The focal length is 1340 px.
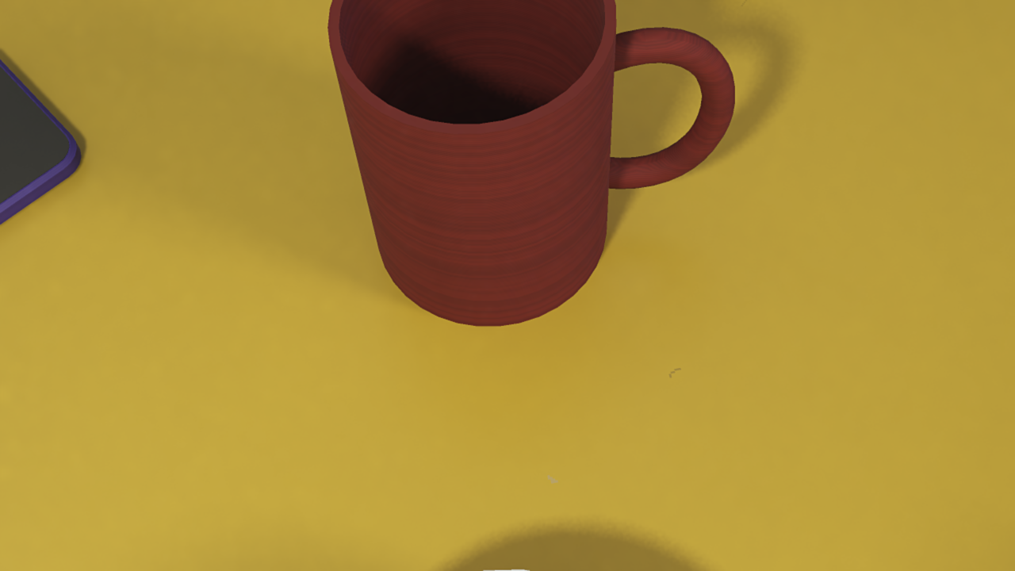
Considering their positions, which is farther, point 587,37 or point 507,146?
point 587,37

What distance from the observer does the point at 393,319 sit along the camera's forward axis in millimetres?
430

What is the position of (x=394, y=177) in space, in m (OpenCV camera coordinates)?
(-0.031, -0.030, 0.366)

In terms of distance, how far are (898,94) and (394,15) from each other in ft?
0.606

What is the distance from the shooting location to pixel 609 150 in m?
0.396

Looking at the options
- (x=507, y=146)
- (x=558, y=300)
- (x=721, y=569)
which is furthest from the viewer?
(x=558, y=300)

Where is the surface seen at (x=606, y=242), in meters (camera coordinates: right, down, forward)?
(0.033, -0.014, 0.441)

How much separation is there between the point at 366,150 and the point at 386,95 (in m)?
0.051

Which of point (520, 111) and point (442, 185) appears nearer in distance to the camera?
point (442, 185)

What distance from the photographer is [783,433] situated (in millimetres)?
405

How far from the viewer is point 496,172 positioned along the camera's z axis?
35.2cm

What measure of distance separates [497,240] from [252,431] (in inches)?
3.95

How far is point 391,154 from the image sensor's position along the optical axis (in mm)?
356

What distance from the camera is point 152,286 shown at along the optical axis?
0.439 m

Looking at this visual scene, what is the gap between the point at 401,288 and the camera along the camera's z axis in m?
0.432

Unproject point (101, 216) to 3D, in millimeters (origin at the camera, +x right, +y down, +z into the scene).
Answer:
(-138, -24, 454)

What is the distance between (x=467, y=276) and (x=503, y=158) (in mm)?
62

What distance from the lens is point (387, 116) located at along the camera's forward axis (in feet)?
1.115

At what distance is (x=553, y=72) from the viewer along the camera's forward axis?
1.378ft

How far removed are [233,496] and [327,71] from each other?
0.162 metres

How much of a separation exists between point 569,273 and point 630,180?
35mm

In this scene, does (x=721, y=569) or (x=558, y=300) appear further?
(x=558, y=300)

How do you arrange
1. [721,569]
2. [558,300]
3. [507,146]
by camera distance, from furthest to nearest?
[558,300] > [721,569] > [507,146]
